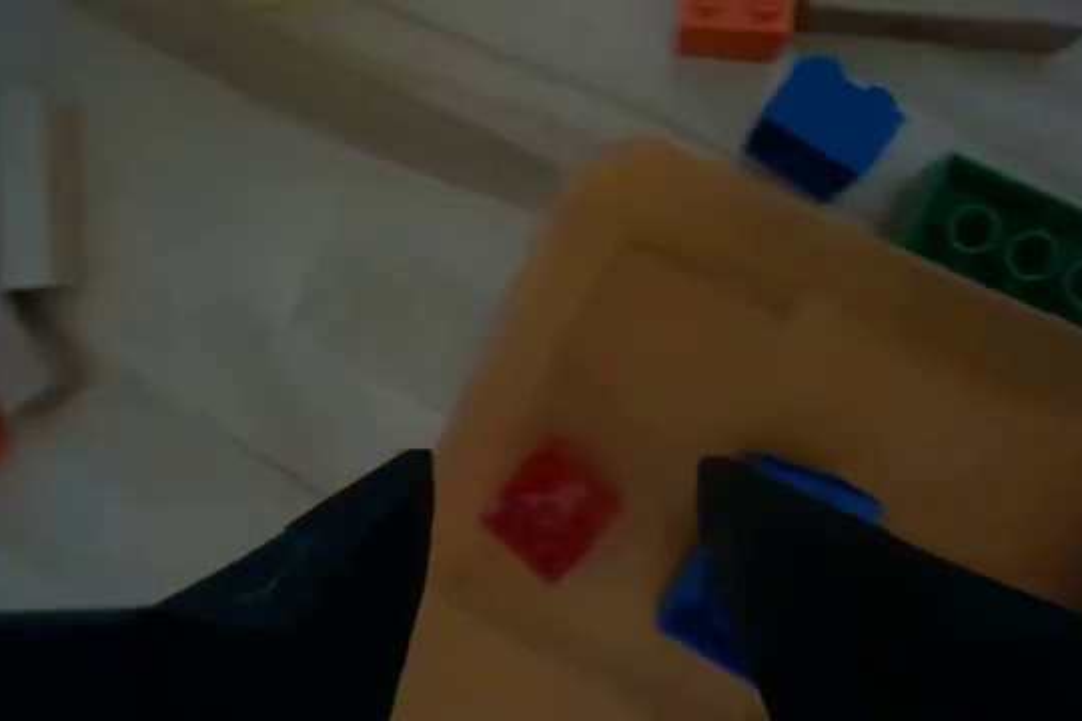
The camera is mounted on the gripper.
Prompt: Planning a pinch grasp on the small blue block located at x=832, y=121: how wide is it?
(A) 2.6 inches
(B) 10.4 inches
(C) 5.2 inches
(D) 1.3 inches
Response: D

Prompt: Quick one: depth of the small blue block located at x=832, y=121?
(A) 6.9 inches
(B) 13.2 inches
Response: A

